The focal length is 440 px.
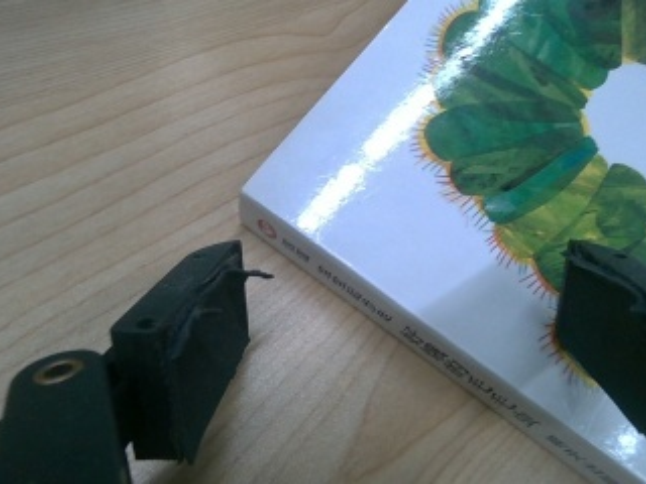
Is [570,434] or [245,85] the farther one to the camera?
[245,85]

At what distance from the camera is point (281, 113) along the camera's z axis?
152mm

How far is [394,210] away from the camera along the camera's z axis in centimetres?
11.3

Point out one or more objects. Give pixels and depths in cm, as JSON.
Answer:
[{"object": "glossy picture book", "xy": [554, 152], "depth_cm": 11.8}]

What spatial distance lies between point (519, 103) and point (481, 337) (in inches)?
2.68

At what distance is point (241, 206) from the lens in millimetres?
121

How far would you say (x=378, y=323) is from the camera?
0.117 meters

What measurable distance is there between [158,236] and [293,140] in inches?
1.77

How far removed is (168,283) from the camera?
0.252 feet

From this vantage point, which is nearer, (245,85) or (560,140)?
(560,140)

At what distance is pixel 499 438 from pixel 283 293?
67 mm

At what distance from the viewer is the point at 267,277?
11.7 centimetres

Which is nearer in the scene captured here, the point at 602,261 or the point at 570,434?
the point at 602,261

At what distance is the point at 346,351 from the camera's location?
0.114m

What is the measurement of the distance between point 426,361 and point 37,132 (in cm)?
12.8

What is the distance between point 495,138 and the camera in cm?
11.9

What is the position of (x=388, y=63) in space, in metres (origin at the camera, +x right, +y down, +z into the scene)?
(0.019, -0.052, 0.126)

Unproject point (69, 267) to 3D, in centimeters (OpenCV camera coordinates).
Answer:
(-6.3, 0.6, 11.4)
